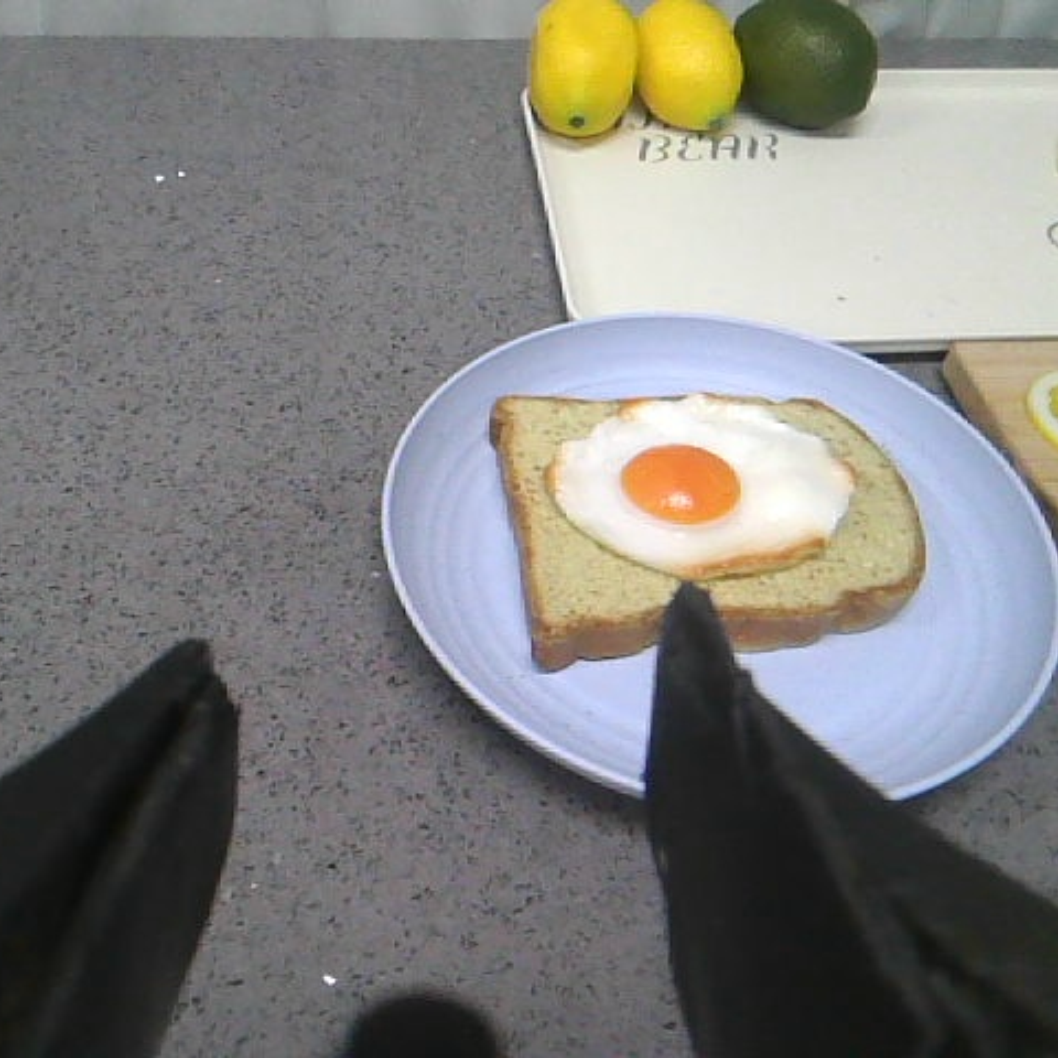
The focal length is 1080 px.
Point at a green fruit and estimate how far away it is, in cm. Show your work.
Pixel: (805, 49)
Endpoints: (746, 65), (876, 65)
Size in the image = 876 - 746 = 130 px
Actual size ≈ 6.9 cm
Distance = focal length · actual size / size in the image = 1080 · 6.9 / 130 = 57.3 cm
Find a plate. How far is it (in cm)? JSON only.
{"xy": [913, 699], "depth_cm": 34.7}
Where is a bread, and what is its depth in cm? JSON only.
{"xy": [596, 605], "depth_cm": 34.8}
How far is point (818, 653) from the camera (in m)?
0.361
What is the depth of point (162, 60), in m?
0.688
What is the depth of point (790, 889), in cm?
8.5
